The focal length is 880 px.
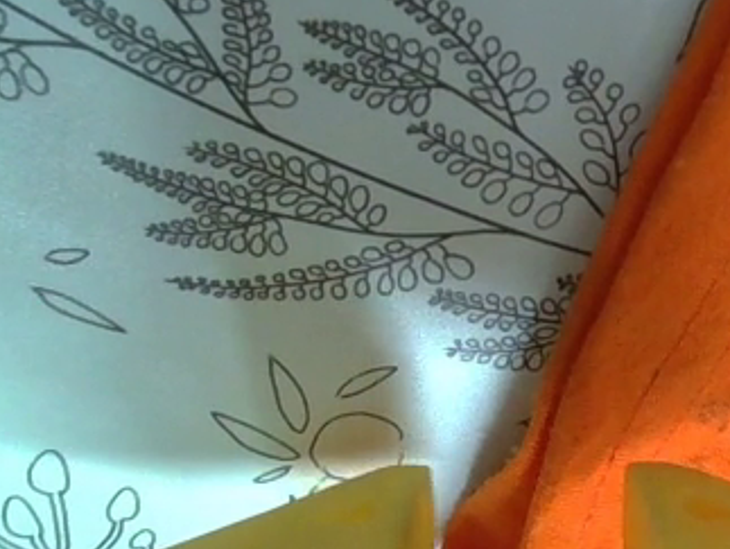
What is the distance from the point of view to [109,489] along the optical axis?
10.5cm

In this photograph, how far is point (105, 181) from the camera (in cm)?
8.6

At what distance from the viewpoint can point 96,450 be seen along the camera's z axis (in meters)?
0.102

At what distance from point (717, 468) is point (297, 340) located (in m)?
0.052

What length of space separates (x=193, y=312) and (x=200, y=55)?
0.027 metres

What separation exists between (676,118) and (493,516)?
50 mm

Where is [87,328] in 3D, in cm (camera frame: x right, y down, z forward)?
(-2.7, 0.5, 9.4)

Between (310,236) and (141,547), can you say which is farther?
(141,547)

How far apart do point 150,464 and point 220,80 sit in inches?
1.77

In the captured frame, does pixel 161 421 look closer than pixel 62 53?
No

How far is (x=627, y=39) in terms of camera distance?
3.10 inches

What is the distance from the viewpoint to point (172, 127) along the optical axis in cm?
8.3

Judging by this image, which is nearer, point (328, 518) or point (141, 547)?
point (328, 518)

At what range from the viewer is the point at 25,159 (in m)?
0.085

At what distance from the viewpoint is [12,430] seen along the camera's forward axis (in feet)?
0.328

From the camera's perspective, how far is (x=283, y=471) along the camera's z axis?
10.4 cm

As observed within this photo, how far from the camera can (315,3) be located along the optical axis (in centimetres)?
7.7

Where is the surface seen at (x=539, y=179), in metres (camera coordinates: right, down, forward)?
(0.017, -0.009, 0.086)

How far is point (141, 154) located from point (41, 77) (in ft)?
0.034

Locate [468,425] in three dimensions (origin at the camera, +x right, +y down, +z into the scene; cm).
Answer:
(1.2, 1.7, 10.2)

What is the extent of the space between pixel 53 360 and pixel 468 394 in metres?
0.043
